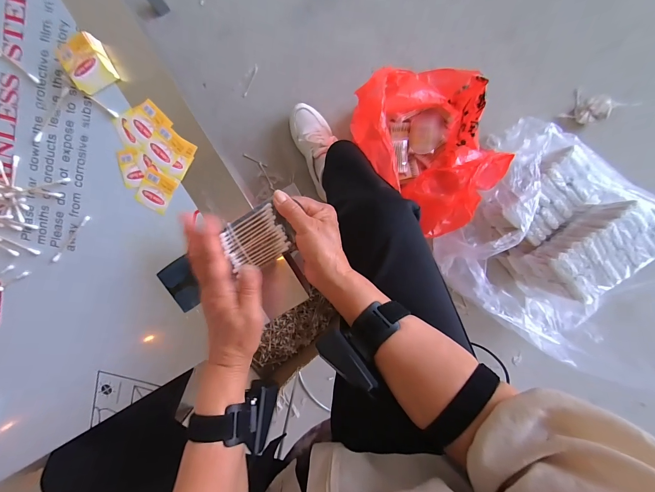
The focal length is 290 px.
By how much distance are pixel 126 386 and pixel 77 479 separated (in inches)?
5.14

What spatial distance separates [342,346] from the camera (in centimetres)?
29.9

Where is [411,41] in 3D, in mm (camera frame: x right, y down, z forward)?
(213, -521, 735)

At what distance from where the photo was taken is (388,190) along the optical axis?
366 mm

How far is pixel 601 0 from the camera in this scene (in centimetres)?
64.5

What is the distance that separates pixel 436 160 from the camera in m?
0.645

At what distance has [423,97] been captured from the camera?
1.902 ft

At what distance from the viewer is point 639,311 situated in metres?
0.803

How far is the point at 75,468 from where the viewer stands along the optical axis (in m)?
0.374

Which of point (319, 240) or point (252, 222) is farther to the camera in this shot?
point (252, 222)

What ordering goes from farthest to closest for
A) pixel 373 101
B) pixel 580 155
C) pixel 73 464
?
pixel 580 155 > pixel 373 101 > pixel 73 464

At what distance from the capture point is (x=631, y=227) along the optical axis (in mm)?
550

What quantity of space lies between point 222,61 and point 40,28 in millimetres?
503

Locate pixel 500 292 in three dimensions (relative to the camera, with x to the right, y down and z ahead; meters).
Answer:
(0.337, 0.090, 0.561)

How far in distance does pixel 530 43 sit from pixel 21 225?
105.6cm

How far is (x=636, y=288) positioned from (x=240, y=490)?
3.044ft

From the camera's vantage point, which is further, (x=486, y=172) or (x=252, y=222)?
(x=486, y=172)

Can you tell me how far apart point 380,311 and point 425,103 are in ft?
1.590

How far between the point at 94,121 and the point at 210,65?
20.91 inches

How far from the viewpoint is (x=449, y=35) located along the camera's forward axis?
727 mm

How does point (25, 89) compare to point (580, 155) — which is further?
point (580, 155)

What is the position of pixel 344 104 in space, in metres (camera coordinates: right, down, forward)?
(0.046, -0.380, 0.776)

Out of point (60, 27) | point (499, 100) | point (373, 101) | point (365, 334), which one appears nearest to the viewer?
point (365, 334)
